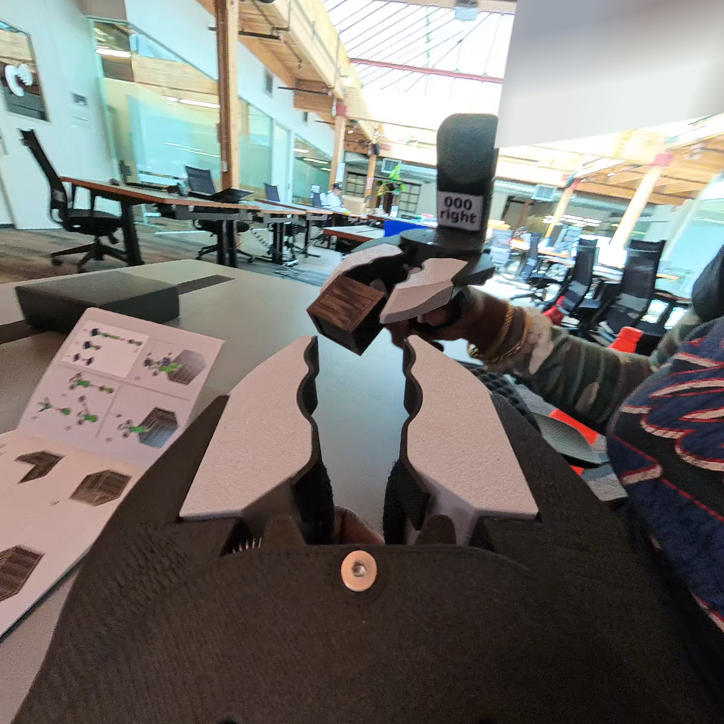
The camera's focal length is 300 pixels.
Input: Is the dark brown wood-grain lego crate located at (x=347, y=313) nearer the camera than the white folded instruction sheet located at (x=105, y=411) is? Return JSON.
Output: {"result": true}
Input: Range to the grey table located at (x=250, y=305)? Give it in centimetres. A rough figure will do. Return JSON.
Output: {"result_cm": 55}
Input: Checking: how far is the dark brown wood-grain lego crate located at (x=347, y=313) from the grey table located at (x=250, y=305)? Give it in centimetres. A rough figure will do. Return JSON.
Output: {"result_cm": 43}
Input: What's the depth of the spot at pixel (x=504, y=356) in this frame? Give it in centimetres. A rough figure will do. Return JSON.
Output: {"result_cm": 30}
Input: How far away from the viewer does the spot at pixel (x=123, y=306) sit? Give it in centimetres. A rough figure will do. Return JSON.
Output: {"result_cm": 35}
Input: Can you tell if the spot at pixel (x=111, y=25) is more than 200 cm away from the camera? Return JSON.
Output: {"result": true}
